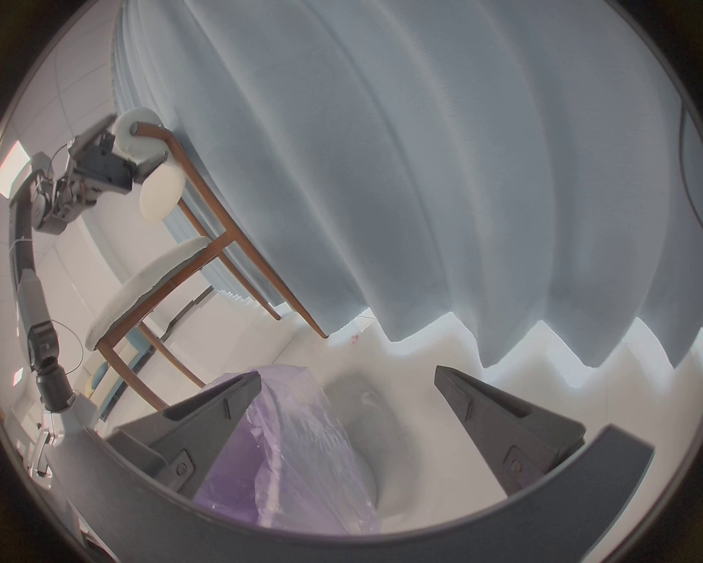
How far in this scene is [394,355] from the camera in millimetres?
387

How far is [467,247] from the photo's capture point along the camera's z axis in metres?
0.23

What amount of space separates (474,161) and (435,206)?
0.14 m

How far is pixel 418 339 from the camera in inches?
15.04

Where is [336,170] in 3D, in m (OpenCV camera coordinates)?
(-0.019, -0.145, 0.229)

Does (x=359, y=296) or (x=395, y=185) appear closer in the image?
(x=395, y=185)

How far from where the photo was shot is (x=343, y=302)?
48.9 cm

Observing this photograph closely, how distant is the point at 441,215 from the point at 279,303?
716mm

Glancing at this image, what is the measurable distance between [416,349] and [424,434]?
0.17m

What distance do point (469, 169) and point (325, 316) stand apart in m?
0.44

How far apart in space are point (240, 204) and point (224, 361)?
0.76 metres

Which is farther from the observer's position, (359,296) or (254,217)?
(359,296)

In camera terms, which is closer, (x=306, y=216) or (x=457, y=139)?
(x=457, y=139)

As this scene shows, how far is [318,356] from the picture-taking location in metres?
0.50

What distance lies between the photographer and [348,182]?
238 millimetres

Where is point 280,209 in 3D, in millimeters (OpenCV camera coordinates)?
(-147, -148, 369)

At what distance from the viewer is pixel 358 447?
0.27 m

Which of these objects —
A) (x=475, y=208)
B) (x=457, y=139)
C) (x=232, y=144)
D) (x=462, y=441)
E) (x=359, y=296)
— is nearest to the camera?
(x=457, y=139)

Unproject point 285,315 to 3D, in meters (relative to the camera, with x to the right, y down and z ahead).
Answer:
(-0.280, 0.148, 0.785)

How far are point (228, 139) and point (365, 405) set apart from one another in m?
0.59

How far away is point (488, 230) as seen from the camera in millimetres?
152

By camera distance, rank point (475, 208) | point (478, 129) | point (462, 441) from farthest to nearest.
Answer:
point (462, 441), point (475, 208), point (478, 129)

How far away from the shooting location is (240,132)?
0.28m
